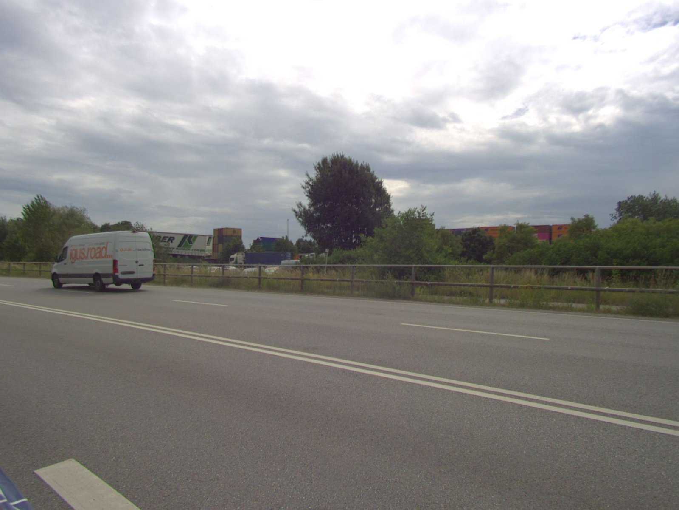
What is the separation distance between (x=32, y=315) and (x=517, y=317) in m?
12.5

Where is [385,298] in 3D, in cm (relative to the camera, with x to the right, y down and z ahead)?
(157, 146, 1450)

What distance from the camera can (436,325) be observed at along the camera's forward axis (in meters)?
9.10

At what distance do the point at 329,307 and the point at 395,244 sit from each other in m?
9.47

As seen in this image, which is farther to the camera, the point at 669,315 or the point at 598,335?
the point at 669,315

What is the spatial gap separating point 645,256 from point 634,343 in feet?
40.9

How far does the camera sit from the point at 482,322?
9.45m

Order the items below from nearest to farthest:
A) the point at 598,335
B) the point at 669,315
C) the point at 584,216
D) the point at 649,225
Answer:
the point at 598,335
the point at 669,315
the point at 649,225
the point at 584,216

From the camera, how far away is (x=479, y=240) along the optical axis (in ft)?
214

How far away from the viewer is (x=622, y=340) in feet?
24.4

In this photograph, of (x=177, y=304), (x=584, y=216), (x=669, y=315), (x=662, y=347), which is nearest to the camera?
(x=662, y=347)

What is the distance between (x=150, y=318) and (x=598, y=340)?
970 centimetres

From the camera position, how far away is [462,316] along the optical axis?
10.6m

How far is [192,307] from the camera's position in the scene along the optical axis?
12.6 meters

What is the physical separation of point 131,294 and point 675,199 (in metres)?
48.1

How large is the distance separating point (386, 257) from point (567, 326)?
39.0 feet

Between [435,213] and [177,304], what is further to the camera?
[435,213]

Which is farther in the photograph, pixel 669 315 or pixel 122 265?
pixel 122 265

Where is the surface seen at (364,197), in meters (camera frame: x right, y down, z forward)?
(2.50, -5.70, 43.37)

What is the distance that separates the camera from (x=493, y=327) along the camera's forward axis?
876 centimetres

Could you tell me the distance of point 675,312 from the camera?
10185mm

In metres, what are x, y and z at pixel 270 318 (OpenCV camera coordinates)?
(-1.67, 1.51, 10.23)

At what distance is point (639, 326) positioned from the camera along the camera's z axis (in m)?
8.88
